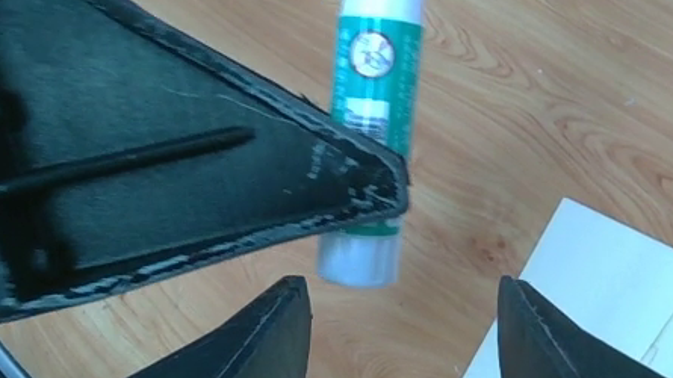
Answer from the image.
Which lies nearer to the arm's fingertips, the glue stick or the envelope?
glue stick
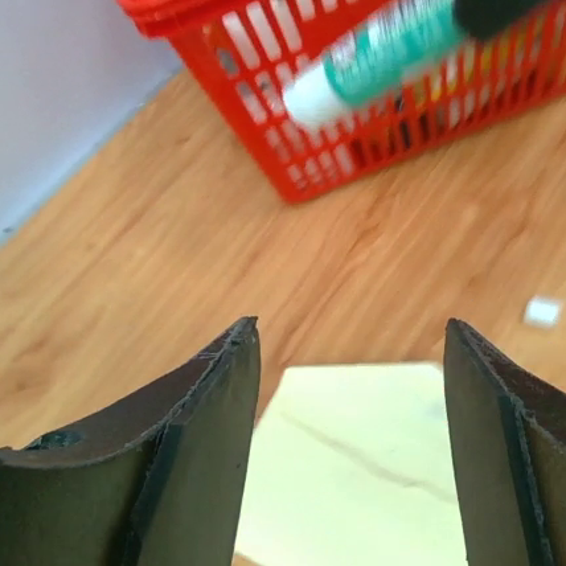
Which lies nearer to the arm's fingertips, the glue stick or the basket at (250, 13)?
glue stick
